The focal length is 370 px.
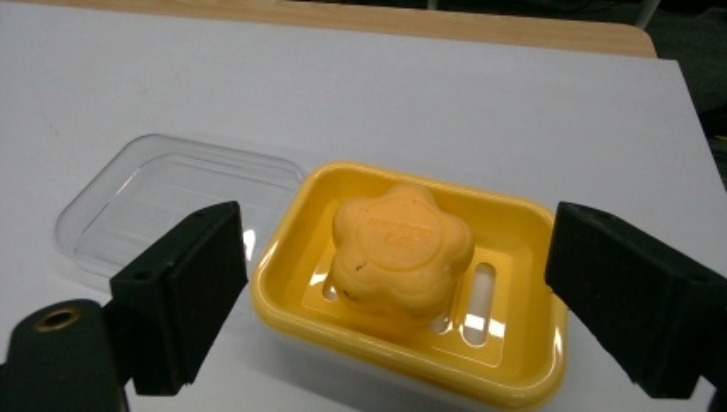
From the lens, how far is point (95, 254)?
0.216 m

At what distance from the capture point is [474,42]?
327mm

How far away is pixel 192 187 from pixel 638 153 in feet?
0.955

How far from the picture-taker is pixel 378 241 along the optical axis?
0.513ft

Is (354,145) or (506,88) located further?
(506,88)

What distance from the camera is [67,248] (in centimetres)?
22.1

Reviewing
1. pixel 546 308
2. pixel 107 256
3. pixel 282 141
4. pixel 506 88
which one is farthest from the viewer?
pixel 506 88

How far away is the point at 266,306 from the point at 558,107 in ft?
0.800

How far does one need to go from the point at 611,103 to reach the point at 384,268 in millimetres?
233

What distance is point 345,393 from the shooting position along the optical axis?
0.165 metres

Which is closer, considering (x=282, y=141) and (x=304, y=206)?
(x=304, y=206)

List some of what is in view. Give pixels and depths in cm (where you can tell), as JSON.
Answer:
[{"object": "orange soap", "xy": [403, 249], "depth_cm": 15.4}, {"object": "table", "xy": [480, 103], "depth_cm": 27.7}, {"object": "yellow soap dish", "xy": [283, 284], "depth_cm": 17.3}, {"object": "clear lid", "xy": [129, 206]}]

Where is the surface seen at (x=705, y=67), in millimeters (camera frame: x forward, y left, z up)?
(1133, -1047, 421)

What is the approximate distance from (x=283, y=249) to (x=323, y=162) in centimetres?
9.1

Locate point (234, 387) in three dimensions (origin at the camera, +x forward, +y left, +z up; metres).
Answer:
(0.169, 0.059, -0.083)

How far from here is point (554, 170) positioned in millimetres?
235

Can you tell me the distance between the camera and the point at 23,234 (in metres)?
0.229

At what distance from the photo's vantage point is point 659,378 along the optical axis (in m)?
0.066
